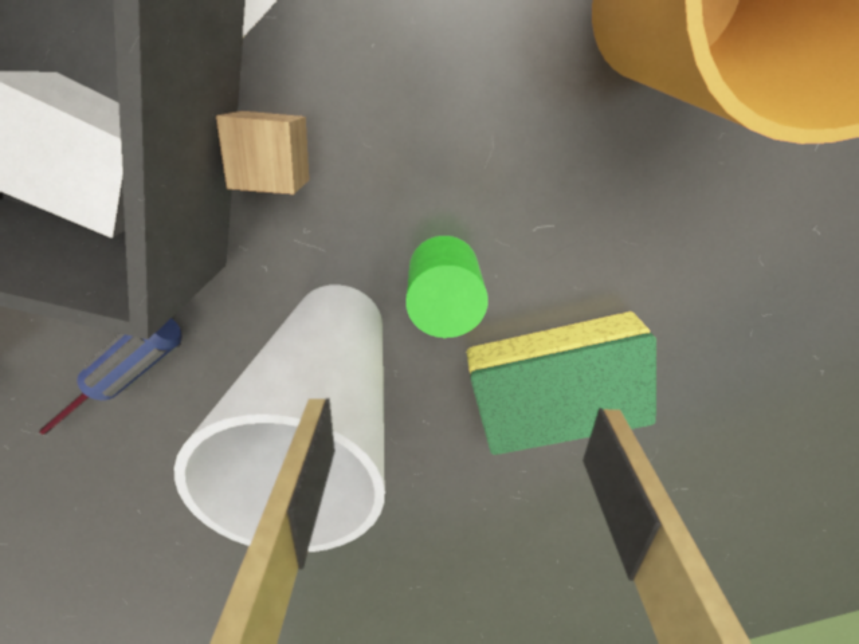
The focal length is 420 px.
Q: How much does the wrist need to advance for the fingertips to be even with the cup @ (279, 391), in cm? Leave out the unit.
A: 2.4
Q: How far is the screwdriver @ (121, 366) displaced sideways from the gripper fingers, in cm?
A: left by 16.8
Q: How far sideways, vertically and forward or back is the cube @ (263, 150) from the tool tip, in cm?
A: left by 7.3 / up by 5.4 / forward by 9.3
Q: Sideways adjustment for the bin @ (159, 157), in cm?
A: left by 9.2
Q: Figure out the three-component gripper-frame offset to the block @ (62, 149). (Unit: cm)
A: left by 14.0 / up by 5.6 / forward by 8.0
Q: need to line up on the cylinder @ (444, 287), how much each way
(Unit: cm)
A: left by 0.3 / up by 0.0
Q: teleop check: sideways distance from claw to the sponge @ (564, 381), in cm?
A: right by 6.0
